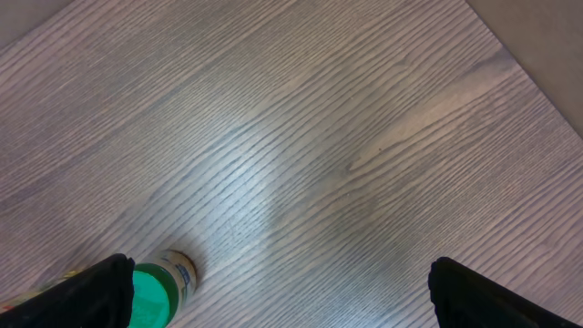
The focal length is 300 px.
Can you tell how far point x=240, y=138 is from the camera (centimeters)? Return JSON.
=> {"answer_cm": 35.9}
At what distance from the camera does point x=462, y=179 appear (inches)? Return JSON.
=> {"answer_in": 14.2}
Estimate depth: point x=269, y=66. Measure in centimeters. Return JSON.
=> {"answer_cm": 36.7}
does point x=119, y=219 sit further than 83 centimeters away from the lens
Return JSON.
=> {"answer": false}
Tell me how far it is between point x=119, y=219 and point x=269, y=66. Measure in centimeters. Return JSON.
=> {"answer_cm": 25.8}
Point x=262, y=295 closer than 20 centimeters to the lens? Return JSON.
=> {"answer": false}
